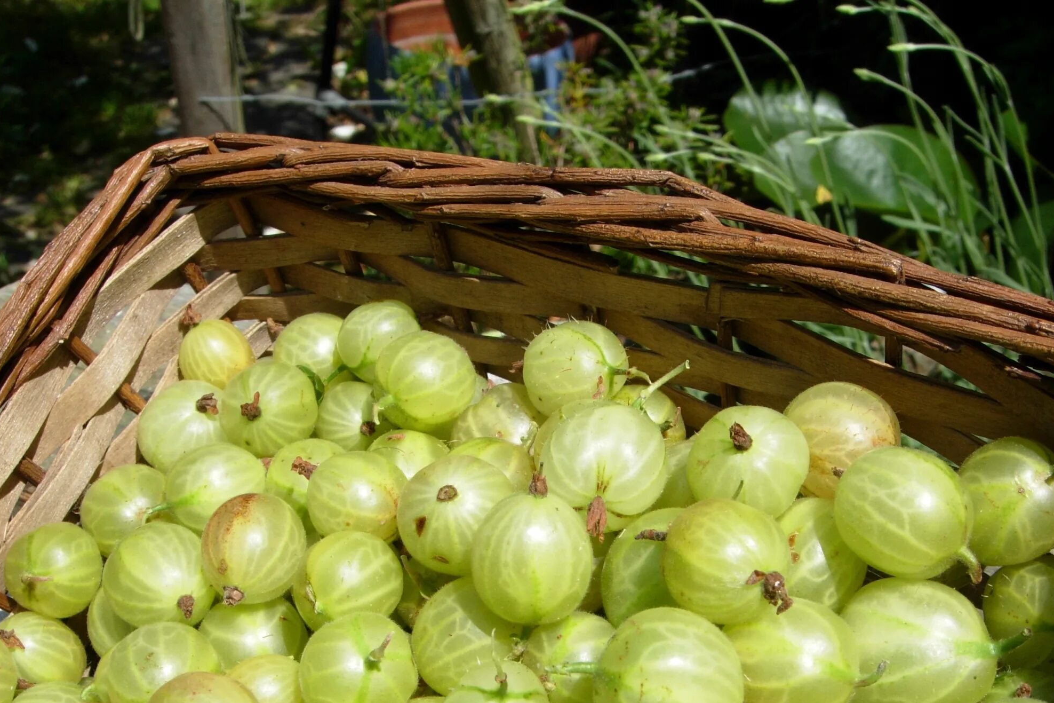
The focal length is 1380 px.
Is the green leaf @ (876, 171) less than 970 millimetres out from the lens? Yes or no?
Answer:
Yes
Is the spot at (939, 506) less than 80 millimetres out from the lens? Yes or no?
Answer:
No
Is the spot at (466, 0) less than 300 millimetres out from the lens? Yes or no?
Answer:
No
Is the spot at (21, 439) less than 130 millimetres out from the lens? Yes or no?
Answer:
No
